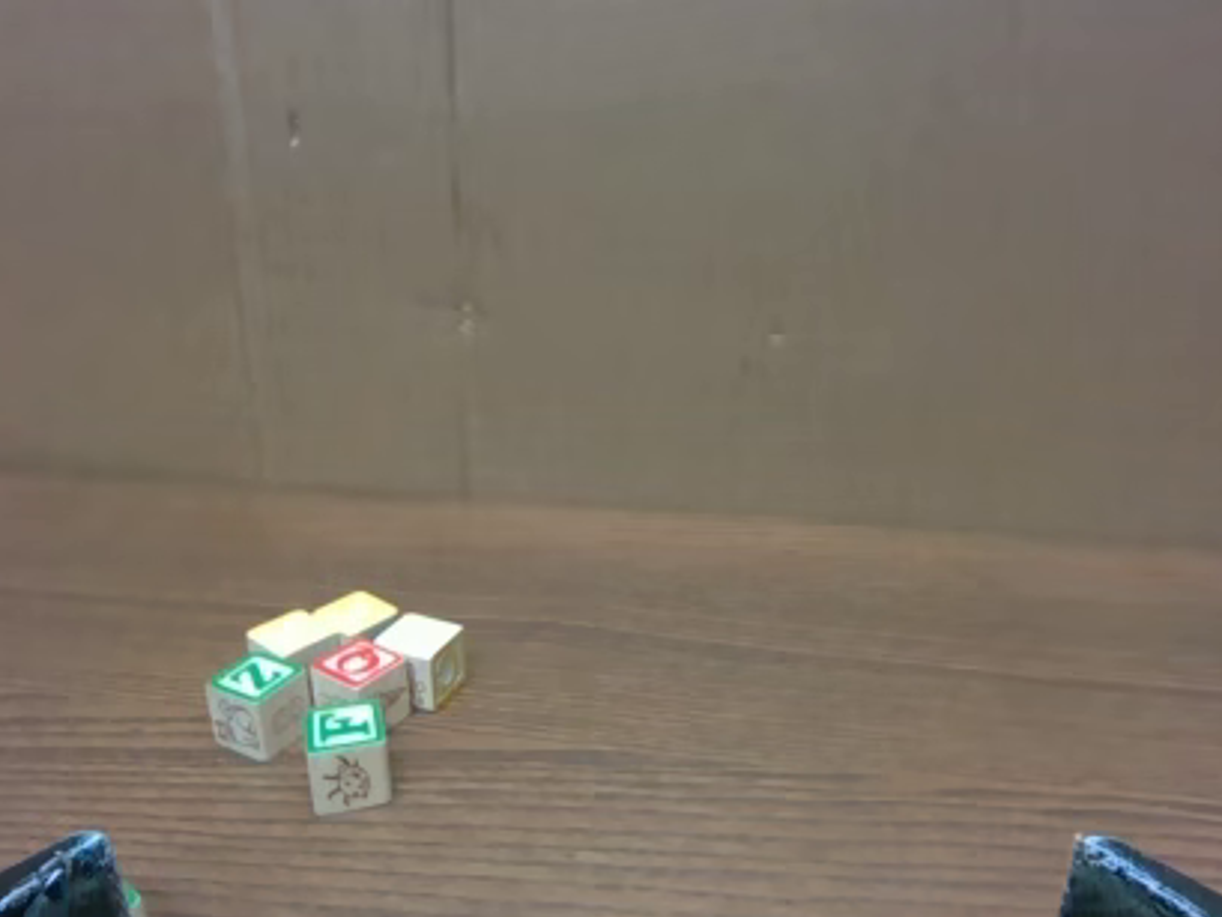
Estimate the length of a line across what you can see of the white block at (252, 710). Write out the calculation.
True span ≈ 4.1 cm
Endpoints: (239, 751), (270, 658)
Span in the image = √((270 − 239)² + (751 − 658)²) = 98 px
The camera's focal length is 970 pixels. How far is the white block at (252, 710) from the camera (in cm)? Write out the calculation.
Distance from the camera = focal length × true span / span in the image = 970 × 4.1 / 98 = 40.6 cm
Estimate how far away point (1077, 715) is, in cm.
43.9
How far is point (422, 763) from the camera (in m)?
0.404
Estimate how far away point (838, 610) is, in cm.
52.5
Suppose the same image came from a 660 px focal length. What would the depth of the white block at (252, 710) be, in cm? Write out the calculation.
Distance from the camera = focal length × true span / span in the image = 660 × 4.1 / 98 = 27.6 cm
